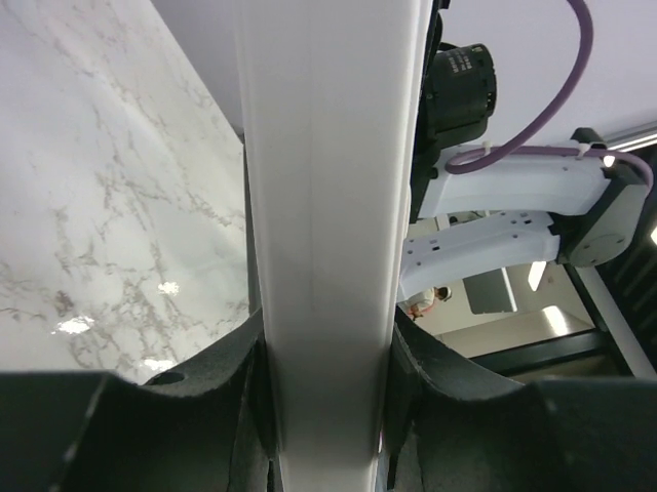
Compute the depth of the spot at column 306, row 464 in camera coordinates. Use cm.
Roughly 11.4 centimeters

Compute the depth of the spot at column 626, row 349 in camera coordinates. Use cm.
Roughly 336.5 centimeters

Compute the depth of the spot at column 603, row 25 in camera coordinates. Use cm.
Roughly 56.7 centimeters

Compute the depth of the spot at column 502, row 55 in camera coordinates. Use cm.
Roughly 61.1 centimeters

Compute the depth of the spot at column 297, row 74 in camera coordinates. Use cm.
Roughly 6.2 centimeters

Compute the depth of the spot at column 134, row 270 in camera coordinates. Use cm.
Roughly 27.2 centimeters

